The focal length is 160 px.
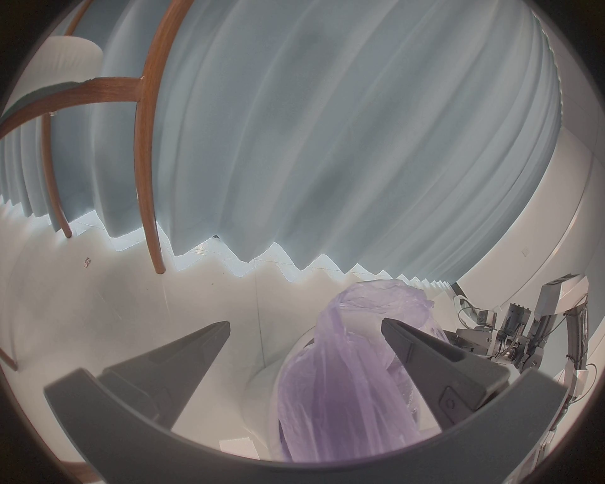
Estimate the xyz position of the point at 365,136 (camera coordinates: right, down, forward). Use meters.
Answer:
(0.148, -0.249, 0.324)

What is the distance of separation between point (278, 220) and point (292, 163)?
17.7cm

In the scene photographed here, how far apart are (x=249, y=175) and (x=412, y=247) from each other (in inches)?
29.72

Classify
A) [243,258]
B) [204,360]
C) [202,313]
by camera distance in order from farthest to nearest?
[243,258] > [202,313] > [204,360]

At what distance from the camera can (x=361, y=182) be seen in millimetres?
353

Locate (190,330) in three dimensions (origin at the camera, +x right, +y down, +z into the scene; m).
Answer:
(-0.241, 0.188, 0.282)

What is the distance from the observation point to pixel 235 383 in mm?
250

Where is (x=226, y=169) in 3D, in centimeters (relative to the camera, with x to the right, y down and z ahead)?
(-16.5, -16.1, 31.8)

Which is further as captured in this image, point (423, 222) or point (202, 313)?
point (423, 222)

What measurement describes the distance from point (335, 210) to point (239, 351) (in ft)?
1.330

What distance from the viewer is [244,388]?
250 mm

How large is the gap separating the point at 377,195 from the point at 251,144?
401mm

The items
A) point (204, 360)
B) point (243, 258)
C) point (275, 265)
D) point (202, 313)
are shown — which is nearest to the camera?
point (204, 360)

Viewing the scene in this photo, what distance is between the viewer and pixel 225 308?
35.7cm

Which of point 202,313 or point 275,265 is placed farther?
point 275,265

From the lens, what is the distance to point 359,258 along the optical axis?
59.5 centimetres

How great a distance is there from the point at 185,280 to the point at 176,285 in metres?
0.027

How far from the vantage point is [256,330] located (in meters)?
0.357

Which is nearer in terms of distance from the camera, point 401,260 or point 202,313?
point 202,313

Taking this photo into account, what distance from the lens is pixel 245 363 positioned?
290 mm

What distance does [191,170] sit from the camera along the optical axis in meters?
0.244

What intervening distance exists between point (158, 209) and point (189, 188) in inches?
6.79

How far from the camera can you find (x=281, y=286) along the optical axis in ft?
1.602
